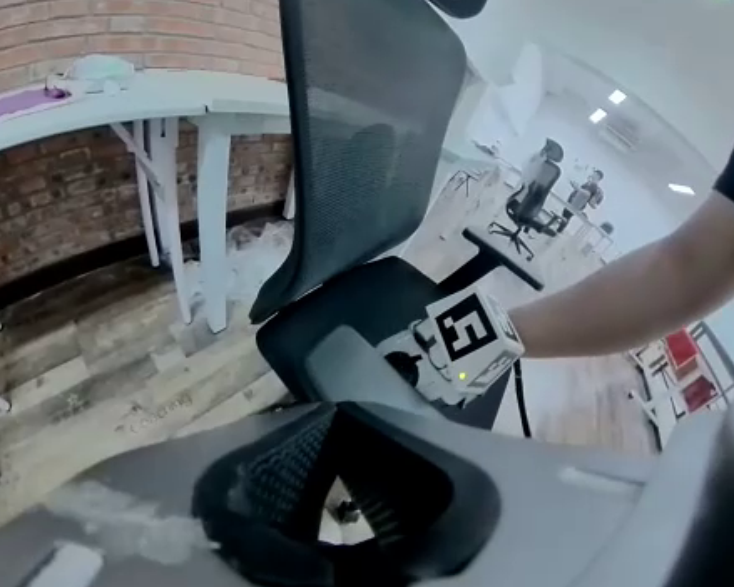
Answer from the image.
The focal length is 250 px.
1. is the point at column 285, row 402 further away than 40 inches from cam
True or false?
False.
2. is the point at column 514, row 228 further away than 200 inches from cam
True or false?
False.
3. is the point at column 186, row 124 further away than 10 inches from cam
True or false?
True.
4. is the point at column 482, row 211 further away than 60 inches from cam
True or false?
True.
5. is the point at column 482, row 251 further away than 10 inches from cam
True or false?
True.
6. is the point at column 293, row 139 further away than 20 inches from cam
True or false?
False.
